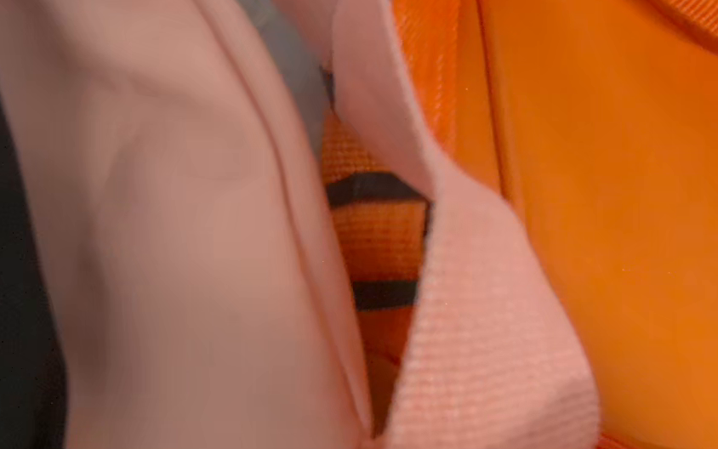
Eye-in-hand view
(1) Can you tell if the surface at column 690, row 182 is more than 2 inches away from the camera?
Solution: Yes.
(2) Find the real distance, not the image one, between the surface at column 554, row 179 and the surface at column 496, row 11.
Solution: I'd say 1.7 inches.
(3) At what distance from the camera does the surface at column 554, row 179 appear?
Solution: Its depth is about 5.4 inches.
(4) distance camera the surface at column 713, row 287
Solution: Somewhere near 5.3 inches.
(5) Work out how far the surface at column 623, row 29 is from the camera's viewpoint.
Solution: Roughly 6.0 inches from the viewpoint.
